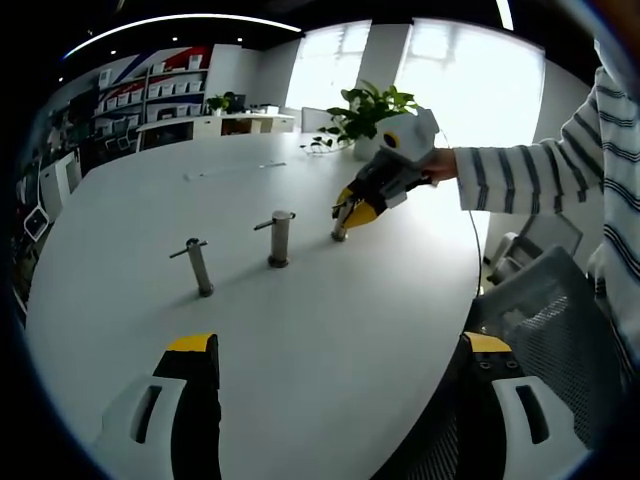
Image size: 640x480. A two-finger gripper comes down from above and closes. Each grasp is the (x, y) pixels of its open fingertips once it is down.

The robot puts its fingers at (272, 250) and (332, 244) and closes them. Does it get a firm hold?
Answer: No

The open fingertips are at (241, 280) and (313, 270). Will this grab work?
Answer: No

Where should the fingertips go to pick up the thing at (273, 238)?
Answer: [[240, 241], [305, 234]]

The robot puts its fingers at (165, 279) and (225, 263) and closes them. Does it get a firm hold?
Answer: Yes

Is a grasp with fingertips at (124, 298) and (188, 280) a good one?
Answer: No

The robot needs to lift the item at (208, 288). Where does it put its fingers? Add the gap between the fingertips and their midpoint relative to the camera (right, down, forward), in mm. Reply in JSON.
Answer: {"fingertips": [[175, 260], [225, 275]], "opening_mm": 62, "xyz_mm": [-130, 22, 171]}

